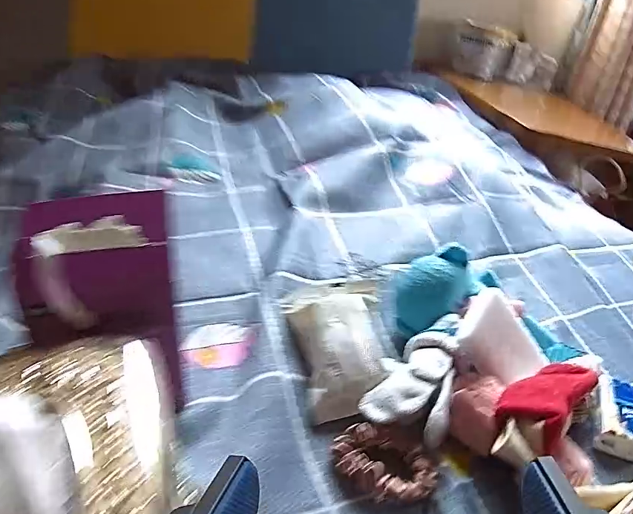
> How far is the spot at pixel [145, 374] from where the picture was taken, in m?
around 0.214 meters
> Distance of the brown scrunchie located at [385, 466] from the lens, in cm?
around 27.9 centimeters
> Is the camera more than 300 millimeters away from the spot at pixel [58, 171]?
yes
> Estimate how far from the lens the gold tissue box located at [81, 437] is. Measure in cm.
around 16.9 centimeters
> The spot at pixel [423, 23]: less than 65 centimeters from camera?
no
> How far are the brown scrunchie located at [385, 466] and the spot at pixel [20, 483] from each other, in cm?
around 22.9 centimeters
